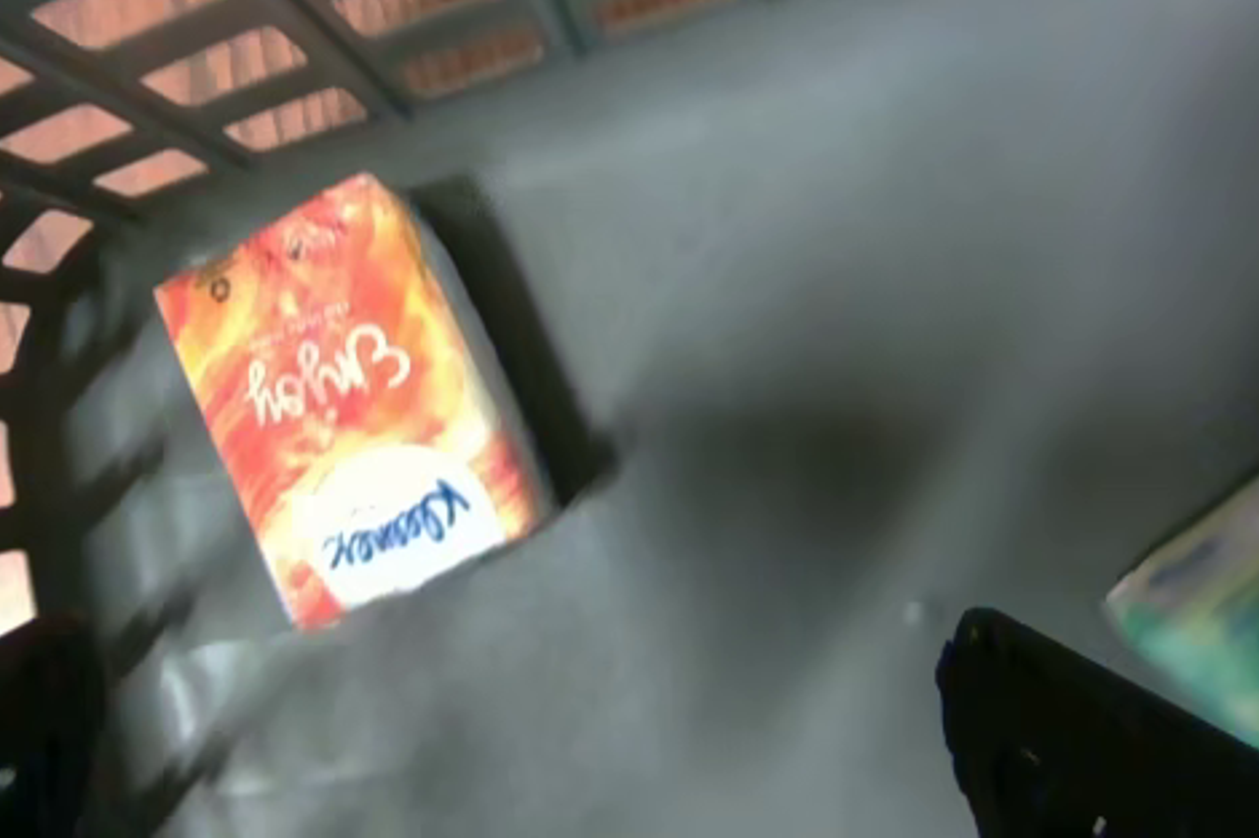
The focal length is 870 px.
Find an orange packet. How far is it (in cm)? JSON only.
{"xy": [373, 453], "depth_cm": 15.4}
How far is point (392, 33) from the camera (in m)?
0.143
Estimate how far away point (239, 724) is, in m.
0.193
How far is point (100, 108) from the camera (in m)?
0.145
